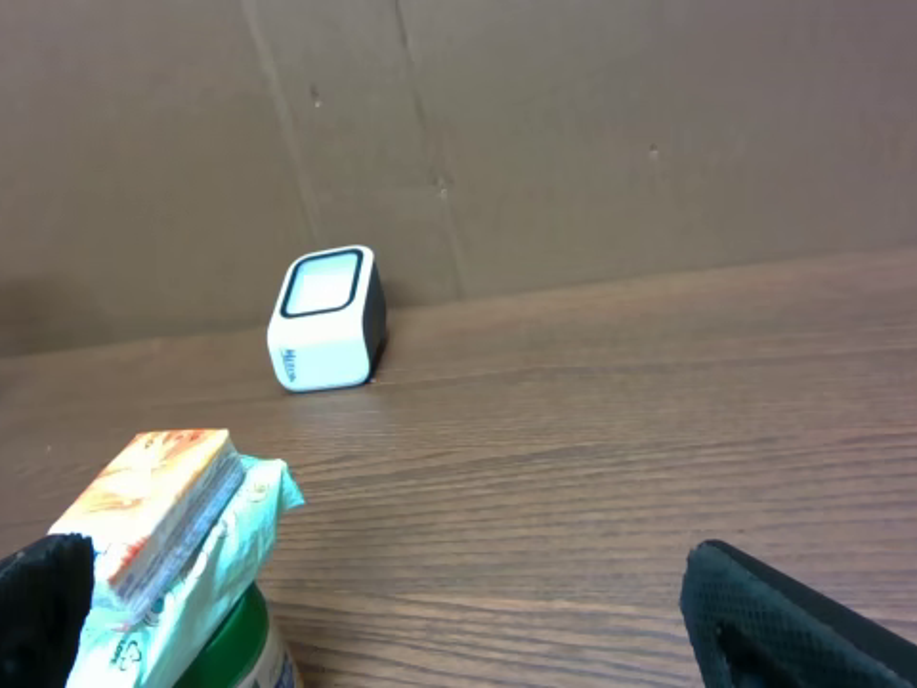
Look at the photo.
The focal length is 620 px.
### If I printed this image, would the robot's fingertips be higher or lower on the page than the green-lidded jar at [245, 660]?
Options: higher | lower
higher

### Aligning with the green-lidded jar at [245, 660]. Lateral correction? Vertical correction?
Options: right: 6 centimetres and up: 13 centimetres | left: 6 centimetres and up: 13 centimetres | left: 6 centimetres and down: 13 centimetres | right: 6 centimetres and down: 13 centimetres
left: 6 centimetres and down: 13 centimetres

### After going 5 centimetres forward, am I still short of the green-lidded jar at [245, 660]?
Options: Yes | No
Yes

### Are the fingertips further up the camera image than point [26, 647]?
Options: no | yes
yes

